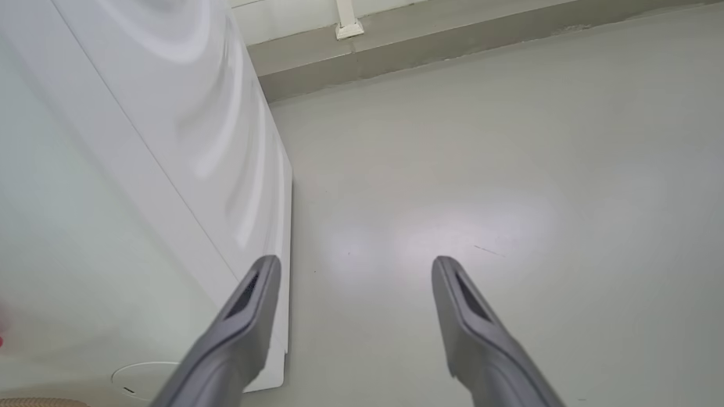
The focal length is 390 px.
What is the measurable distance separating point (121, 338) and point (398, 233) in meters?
0.37

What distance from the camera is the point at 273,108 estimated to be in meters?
0.92

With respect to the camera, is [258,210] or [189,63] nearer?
[189,63]

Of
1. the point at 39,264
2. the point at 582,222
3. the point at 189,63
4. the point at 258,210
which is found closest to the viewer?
the point at 39,264

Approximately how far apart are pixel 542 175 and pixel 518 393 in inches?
23.31

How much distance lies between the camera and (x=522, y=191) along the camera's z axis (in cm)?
58.6

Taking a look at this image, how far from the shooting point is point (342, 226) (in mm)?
608

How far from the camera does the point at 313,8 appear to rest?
97.8cm

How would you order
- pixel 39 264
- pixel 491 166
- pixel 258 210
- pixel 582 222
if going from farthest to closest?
pixel 491 166 → pixel 582 222 → pixel 258 210 → pixel 39 264

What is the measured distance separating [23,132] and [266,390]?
0.37 meters

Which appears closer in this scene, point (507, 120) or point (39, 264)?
point (39, 264)

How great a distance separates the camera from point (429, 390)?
41.4 cm

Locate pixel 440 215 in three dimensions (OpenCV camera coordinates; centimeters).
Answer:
(11.6, 1.7, 58.3)

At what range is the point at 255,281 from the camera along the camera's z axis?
0.292 feet

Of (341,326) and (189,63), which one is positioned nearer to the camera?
(189,63)

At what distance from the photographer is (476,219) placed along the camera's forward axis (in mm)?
564

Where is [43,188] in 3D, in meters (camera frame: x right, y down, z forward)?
(-0.179, -0.008, 0.203)

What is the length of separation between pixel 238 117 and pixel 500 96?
0.54 m

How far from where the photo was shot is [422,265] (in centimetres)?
52.6

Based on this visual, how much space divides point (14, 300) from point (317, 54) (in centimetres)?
79.3

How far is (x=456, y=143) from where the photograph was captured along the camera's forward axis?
2.279 feet

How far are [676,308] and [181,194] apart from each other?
51.2 centimetres

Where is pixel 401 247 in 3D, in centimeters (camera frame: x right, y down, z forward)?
(5.5, 6.2, 55.5)
